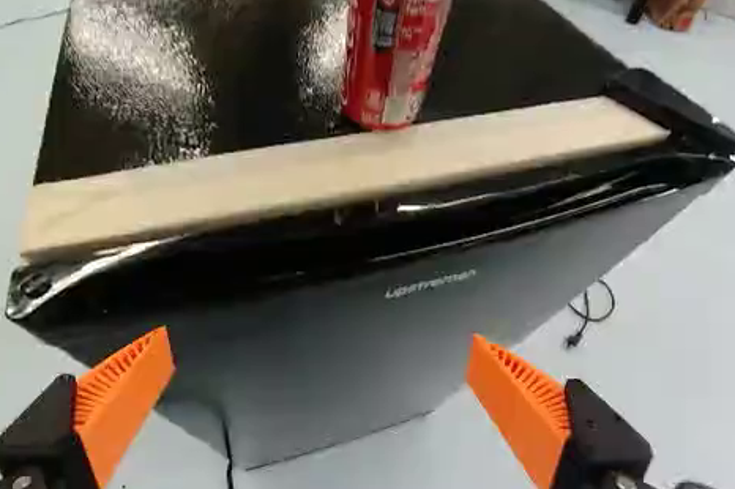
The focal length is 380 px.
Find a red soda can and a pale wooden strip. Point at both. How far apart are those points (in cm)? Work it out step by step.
Red soda can: pixel (401, 30), depth ≈ 20.5 cm
Pale wooden strip: pixel (325, 175), depth ≈ 24.0 cm
Gap across the image ≈ 8.3 cm
Depth gap = 24.0 − 20.5 = 3.5 cm
Straight-line distance = √(gap across the image² + depth gap²) = √(8.3² + 3.5²) = 9.0 cm
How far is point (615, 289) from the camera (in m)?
1.173
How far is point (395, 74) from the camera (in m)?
0.226
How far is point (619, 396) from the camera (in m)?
0.991
